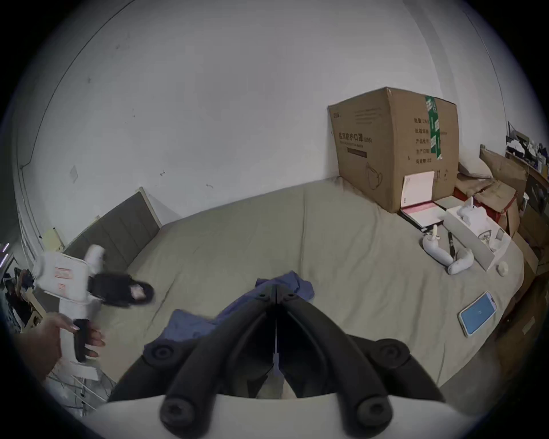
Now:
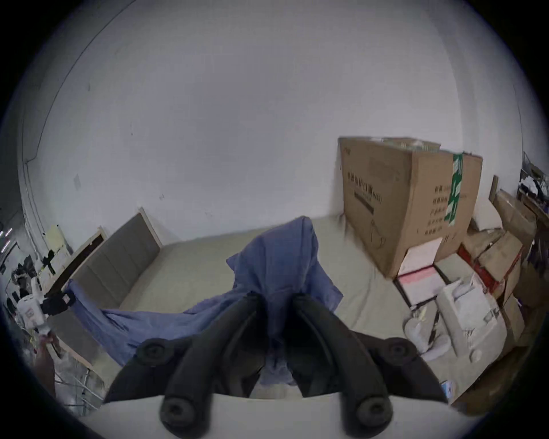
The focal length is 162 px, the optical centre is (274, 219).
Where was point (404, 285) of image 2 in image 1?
[409, 214]
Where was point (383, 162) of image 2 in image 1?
[366, 108]
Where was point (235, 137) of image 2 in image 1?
[234, 110]
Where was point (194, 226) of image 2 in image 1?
[194, 200]
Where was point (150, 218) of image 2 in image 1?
[150, 197]
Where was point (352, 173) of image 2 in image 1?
[343, 132]
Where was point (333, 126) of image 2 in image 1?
[321, 97]
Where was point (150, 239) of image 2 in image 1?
[150, 219]
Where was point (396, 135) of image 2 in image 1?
hidden
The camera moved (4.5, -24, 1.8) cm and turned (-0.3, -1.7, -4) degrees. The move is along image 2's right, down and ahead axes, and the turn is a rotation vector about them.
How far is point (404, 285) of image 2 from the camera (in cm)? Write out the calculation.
In image 1: (409, 214)
Lens distortion: too large to triangulate
Estimated depth ≈ 47.0 cm
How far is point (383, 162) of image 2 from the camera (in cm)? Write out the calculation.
In image 1: (366, 108)
Lens distortion: too large to triangulate
Estimated depth ≈ 47.5 cm
